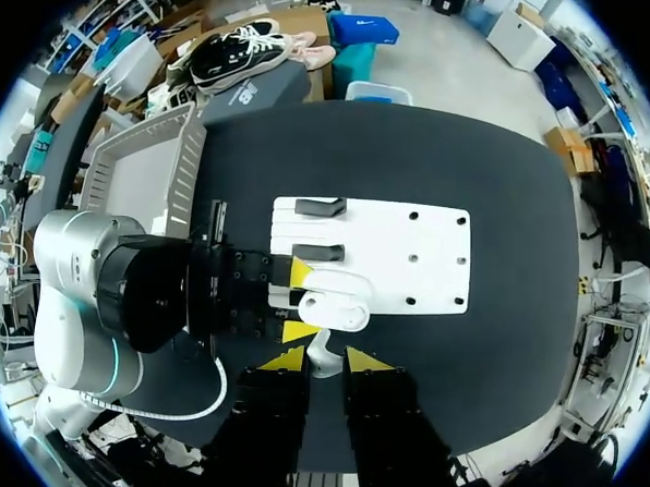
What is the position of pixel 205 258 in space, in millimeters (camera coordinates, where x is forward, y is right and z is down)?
(150, -86, 10)

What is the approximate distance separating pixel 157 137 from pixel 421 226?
20.91 inches

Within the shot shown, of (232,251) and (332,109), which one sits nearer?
(232,251)

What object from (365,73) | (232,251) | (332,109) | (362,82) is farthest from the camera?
(365,73)

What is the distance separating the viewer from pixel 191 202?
1.128ft

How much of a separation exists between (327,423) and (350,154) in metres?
0.441

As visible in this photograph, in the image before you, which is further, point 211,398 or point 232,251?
point 211,398

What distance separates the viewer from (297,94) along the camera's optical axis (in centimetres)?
57.0

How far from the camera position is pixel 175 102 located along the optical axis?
52.9 centimetres

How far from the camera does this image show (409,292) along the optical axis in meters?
0.303

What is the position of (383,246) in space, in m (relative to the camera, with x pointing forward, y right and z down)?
(0.312, 0.081, 0.004)

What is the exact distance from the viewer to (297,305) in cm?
28.7

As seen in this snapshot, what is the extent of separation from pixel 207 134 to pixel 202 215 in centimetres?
16.4

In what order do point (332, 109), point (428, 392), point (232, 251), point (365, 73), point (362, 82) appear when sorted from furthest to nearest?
point (365, 73) → point (362, 82) → point (332, 109) → point (428, 392) → point (232, 251)

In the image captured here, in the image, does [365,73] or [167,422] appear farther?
[365,73]

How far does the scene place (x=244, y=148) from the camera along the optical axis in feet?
1.156

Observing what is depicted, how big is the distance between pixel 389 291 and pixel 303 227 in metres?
0.150

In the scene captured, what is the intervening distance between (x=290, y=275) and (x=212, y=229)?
6.8 cm

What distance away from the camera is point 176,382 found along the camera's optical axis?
317 millimetres

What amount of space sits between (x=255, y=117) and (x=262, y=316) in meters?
0.357

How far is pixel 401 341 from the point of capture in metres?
0.304

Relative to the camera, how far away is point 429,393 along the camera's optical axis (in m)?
0.293

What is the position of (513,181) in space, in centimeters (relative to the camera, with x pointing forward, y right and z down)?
(31.8, 35.5, -12.7)
